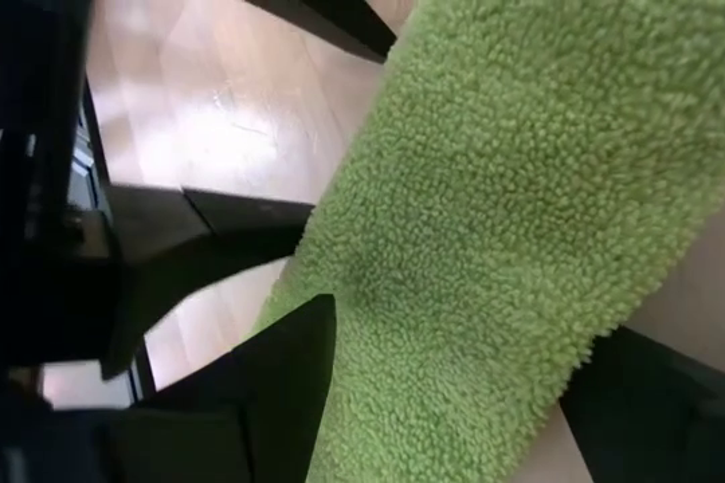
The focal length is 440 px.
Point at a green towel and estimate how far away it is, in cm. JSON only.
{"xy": [571, 118], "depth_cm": 7.9}
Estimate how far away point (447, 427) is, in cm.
9.8
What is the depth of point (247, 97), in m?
0.157
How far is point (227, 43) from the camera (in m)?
0.163
